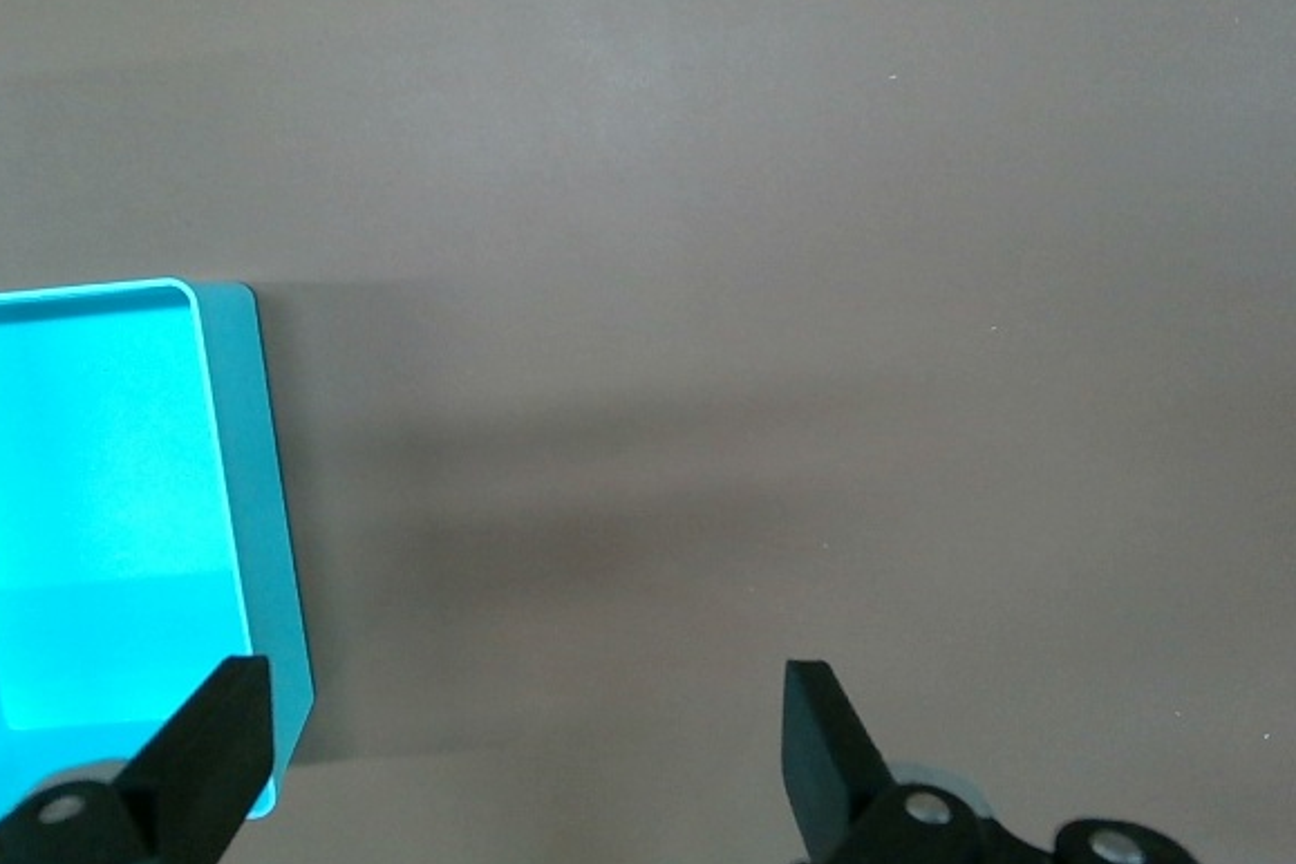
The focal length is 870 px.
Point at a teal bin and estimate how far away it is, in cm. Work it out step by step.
Location: (79, 545)
Endpoints: (49, 290), (90, 763)
Size in the image = √((90 − 49)² + (763 − 290)²) = 475 px
Physical size ≈ 32.6 cm
Distance from the camera = focal length × physical size ÷ size in the image = 870 × 32.6 ÷ 475 = 59.7 cm
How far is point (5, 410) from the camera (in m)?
0.580
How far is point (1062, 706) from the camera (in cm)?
60.7
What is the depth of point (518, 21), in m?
0.535
